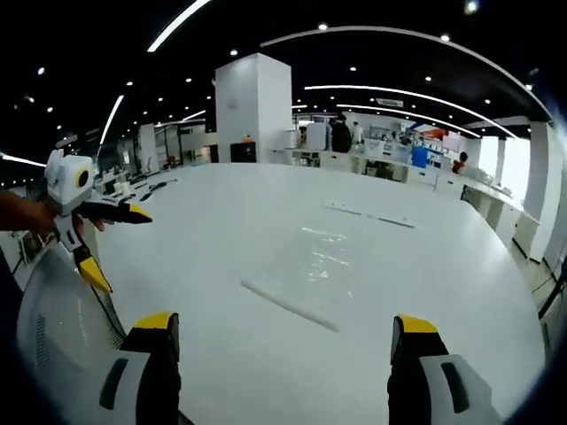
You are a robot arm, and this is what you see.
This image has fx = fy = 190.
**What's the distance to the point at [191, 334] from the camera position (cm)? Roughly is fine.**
20 cm

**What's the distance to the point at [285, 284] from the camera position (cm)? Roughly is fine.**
29 cm

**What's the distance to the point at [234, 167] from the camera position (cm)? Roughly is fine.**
133 cm

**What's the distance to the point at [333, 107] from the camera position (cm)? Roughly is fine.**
488 cm

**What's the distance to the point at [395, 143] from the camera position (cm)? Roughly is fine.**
193 cm

